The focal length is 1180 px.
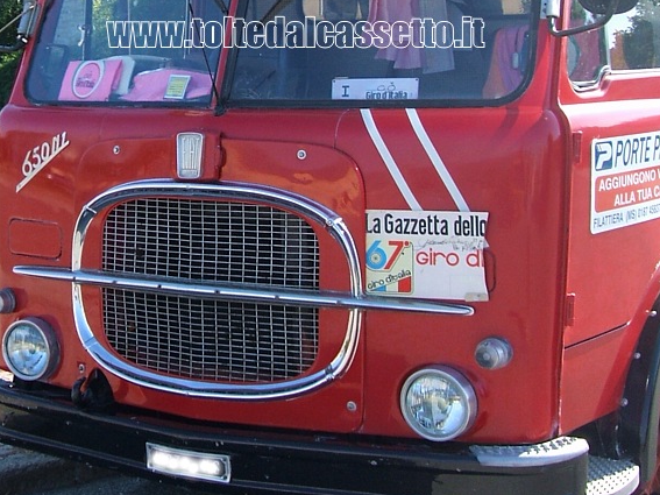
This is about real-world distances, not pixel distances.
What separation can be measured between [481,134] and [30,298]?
5.93 ft

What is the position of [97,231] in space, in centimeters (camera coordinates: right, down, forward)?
(-81, -6, 410)

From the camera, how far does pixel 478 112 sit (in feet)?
12.2

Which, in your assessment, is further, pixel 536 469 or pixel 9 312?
pixel 9 312

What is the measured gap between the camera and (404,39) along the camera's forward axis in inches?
157

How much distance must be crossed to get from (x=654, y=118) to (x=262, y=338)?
1602 mm

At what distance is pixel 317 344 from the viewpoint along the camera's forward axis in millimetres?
3817

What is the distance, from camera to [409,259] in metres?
3.68

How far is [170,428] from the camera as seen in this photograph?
12.9 feet

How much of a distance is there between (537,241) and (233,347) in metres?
1.07

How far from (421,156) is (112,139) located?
113 centimetres

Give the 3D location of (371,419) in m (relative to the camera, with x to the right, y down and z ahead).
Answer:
(0.13, 0.55, 3.78)

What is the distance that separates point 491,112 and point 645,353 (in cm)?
105

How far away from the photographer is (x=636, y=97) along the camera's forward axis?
4.20 m

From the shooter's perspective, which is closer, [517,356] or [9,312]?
[517,356]

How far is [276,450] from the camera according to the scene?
373 centimetres

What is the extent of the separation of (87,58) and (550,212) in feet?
6.46

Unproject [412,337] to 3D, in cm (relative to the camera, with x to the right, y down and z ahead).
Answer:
(26, 28, 371)

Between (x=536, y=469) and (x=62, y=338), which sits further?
(x=62, y=338)

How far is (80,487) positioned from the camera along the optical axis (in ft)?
17.6

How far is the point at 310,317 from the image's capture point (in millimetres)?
3816
